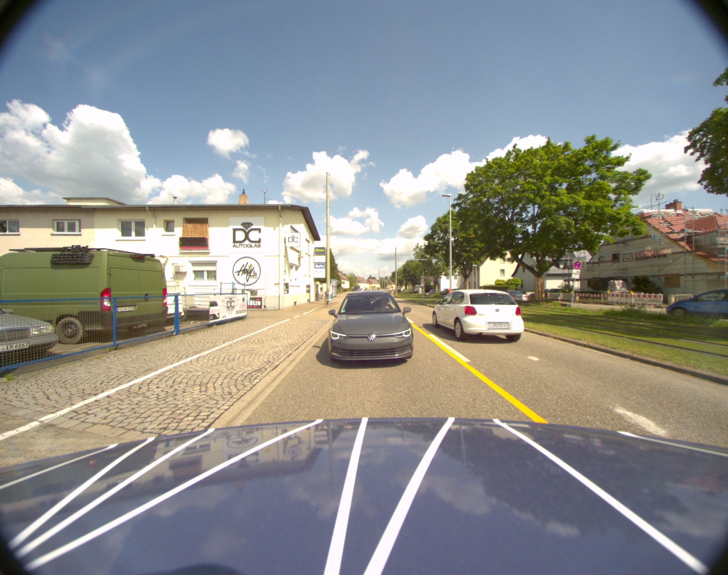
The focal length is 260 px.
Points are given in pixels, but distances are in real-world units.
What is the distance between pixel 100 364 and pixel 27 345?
115cm

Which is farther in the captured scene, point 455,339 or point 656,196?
point 656,196

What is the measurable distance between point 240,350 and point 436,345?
5307mm

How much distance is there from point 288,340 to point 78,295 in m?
5.38

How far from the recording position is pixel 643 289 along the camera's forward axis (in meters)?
25.2

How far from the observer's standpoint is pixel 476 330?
19.4ft

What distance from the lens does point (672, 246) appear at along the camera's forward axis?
79.9 feet

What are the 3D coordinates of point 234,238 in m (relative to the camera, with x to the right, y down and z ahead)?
(-9.12, -3.60, 17.77)

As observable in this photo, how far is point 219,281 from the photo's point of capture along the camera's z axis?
17.9m

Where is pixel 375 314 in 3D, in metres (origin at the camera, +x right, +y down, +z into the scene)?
(0.27, 0.64, 6.86)

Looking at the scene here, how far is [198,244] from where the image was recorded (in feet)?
58.0

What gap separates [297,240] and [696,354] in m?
18.3

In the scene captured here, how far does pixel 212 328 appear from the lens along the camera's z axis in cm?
999

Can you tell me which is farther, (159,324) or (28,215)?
(28,215)

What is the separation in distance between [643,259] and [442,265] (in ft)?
92.8

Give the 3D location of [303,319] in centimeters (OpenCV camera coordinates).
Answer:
(-331, 158, 1368)

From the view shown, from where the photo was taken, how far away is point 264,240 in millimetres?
17846

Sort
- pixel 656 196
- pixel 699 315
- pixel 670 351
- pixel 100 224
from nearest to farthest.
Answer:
1. pixel 670 351
2. pixel 699 315
3. pixel 100 224
4. pixel 656 196

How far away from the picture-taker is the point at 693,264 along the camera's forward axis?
74.9 ft

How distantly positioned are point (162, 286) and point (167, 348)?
8.74ft

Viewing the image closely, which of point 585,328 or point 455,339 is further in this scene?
point 585,328

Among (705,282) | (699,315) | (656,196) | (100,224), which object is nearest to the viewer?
(699,315)

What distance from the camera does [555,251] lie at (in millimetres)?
23116
